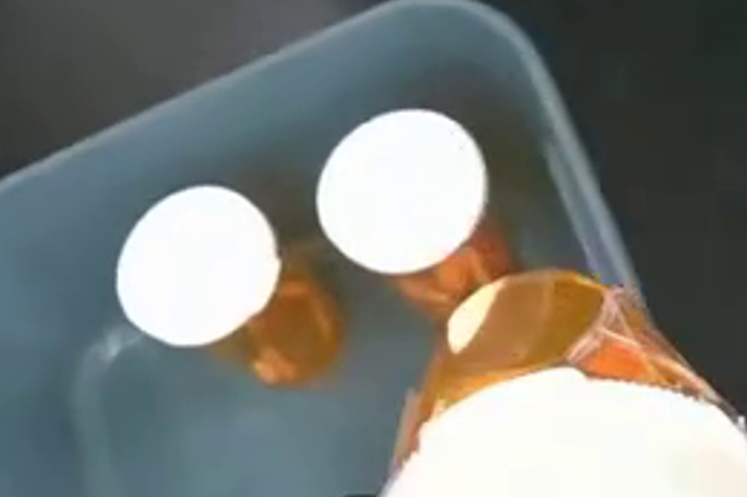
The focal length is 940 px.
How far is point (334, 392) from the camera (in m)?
0.307
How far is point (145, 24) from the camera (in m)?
0.367
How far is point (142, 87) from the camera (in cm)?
35.9
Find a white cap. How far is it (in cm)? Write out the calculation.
Position in the image: (403, 185)
Opposite edges: (328, 238), (474, 146)
Apparent size = √((474 − 328)² + (238 − 146)²) = 173 px
True size ≈ 4.5 cm
Depth = focal length × true size / apparent size = 940 × 4.5 / 173 = 24.5 cm
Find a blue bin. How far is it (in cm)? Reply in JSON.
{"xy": [127, 469], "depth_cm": 31.6}
